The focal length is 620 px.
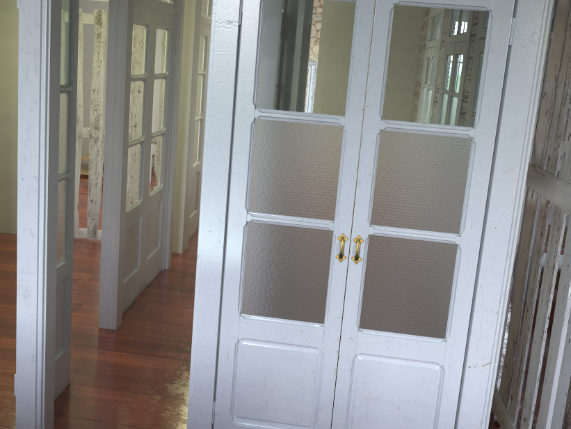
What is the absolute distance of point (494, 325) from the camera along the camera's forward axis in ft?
8.37

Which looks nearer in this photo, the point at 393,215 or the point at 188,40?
the point at 393,215

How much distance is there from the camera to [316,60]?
239 cm

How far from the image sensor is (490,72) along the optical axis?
7.62 feet

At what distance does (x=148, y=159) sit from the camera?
175 inches

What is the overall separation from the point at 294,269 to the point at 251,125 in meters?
0.63

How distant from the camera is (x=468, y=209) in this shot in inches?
96.8

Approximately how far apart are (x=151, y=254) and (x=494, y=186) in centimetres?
310

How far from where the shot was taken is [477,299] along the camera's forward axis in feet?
8.31

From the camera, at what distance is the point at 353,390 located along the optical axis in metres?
2.71

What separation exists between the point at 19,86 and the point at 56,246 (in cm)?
74

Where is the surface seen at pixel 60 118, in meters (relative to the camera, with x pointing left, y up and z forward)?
(1.08, 0.46, 2.91)

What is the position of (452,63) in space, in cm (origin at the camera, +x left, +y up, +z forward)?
(-64, 58, 234)

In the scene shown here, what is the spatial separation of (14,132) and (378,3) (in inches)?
169

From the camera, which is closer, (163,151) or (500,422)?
(500,422)

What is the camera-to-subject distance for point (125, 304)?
4331 mm

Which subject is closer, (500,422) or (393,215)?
(393,215)

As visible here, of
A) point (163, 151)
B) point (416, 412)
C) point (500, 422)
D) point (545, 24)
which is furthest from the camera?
point (163, 151)

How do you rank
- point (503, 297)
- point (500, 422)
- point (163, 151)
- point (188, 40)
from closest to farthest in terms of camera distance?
point (503, 297)
point (500, 422)
point (163, 151)
point (188, 40)

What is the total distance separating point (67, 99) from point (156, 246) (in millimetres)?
2201

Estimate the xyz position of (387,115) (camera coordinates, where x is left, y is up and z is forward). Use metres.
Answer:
(-0.40, 0.39, 2.42)

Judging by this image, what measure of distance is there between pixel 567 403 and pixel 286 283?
1189 mm

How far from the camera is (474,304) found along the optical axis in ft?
8.35
